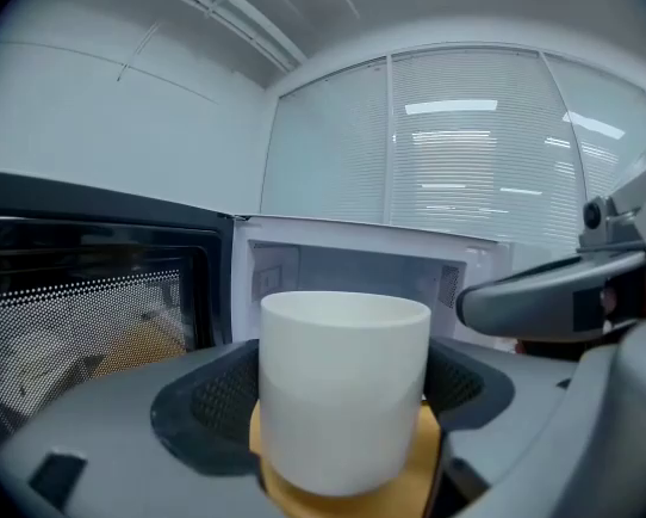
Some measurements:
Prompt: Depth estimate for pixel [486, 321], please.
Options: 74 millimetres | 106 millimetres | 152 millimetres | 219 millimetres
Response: 74 millimetres

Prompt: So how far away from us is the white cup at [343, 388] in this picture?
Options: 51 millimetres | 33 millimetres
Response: 51 millimetres

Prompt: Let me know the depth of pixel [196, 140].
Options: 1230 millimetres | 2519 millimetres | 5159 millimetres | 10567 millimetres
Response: 1230 millimetres

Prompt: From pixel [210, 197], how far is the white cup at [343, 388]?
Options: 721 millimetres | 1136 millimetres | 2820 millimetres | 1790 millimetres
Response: 1790 millimetres

